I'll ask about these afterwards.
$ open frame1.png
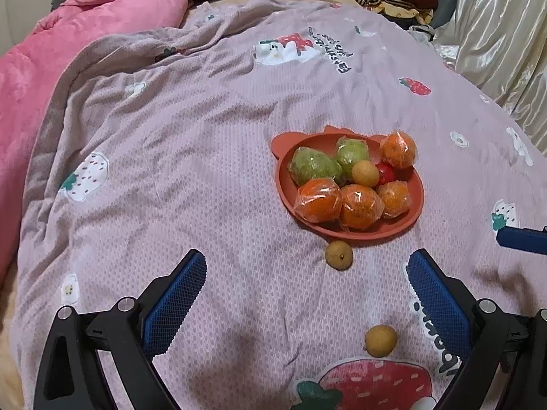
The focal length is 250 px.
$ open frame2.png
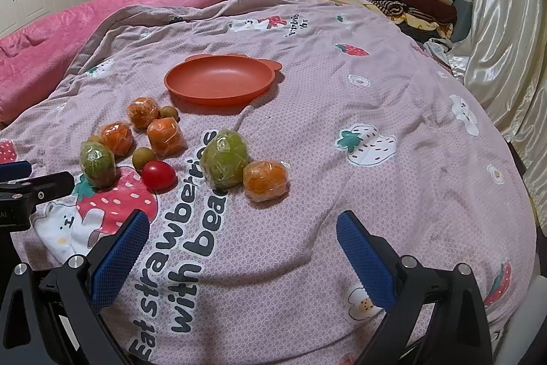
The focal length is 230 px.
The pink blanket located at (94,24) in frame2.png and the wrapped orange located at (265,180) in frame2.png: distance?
~22.5 in
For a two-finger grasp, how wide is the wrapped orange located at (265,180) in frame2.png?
~1.5 in
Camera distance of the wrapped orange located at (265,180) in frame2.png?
~7.2 in
